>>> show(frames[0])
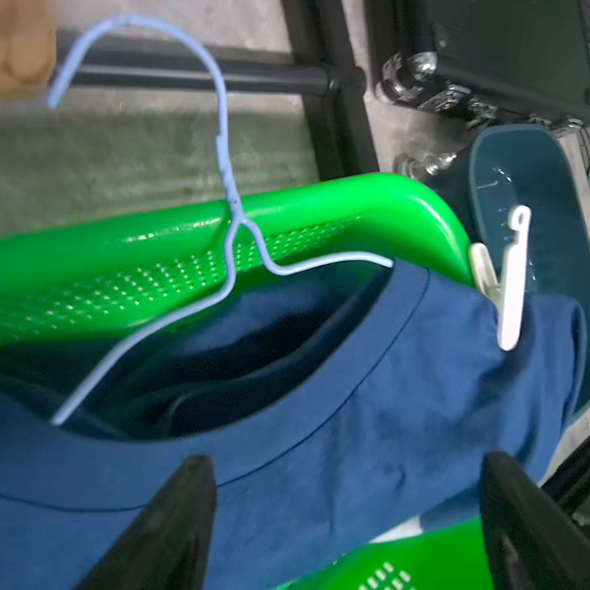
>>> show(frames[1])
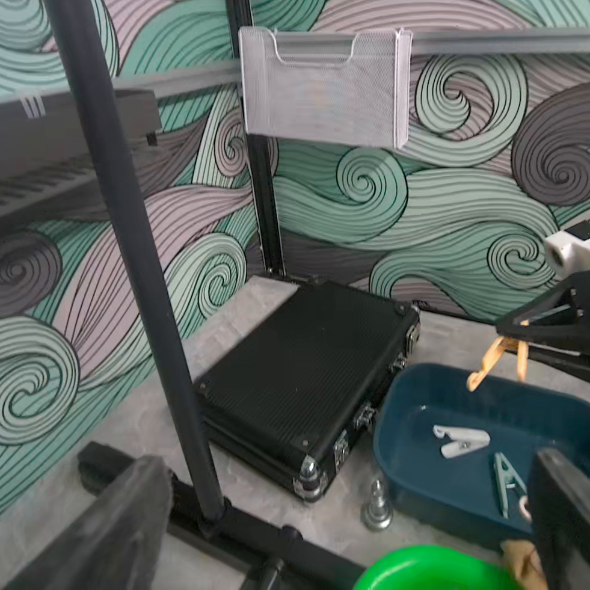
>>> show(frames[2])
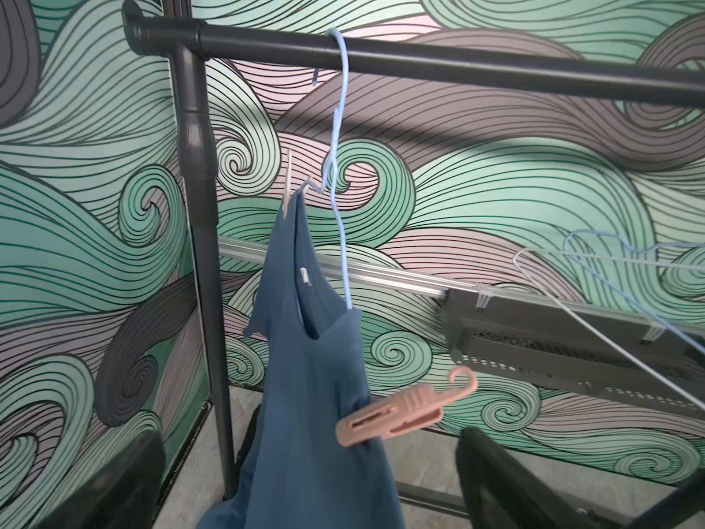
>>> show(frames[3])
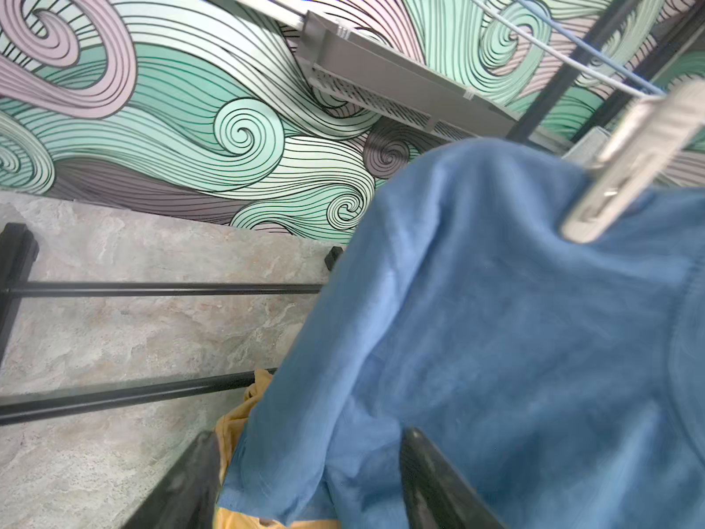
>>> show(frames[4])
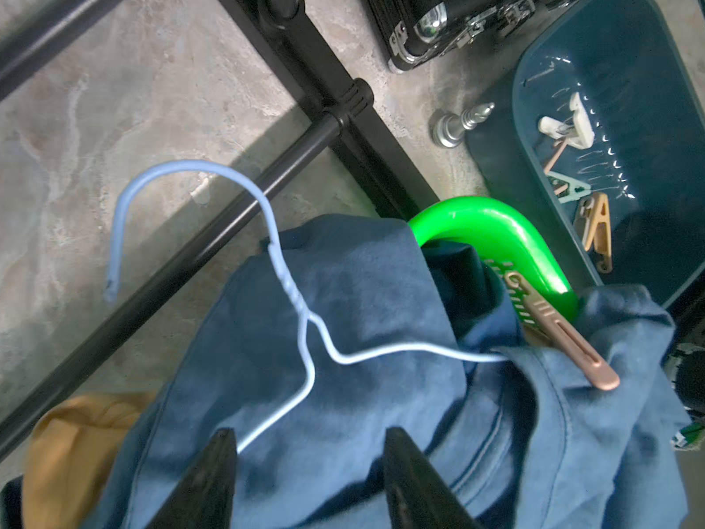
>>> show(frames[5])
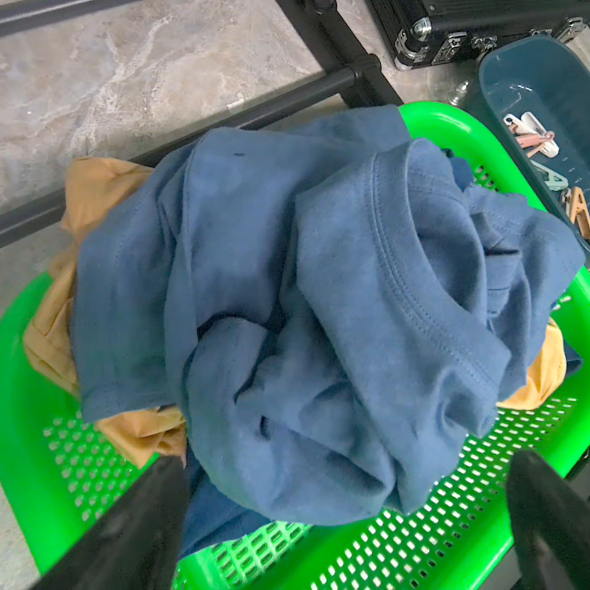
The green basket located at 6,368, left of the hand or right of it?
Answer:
Hmm, left.
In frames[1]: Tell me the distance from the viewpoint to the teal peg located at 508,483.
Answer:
Depth: 438 mm.
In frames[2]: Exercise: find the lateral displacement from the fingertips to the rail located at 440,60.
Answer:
That's 87 mm right.
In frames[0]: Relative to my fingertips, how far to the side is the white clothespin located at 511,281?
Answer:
My estimate is 92 mm right.
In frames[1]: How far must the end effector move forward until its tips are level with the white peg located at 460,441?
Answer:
265 mm ahead.
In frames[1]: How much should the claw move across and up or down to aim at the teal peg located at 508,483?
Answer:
176 mm right and 333 mm down.
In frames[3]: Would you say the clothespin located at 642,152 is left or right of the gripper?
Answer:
Pretty sure it's right.
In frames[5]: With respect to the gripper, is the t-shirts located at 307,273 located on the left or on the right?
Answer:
Left, no doubt.
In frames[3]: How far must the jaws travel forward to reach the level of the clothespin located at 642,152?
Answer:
55 mm more.
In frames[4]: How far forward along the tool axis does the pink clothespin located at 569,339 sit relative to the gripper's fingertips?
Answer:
Close to 77 mm.
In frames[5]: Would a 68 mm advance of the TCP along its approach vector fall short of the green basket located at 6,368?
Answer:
Yes
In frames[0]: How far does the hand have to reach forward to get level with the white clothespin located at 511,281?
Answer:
Roughly 128 mm.
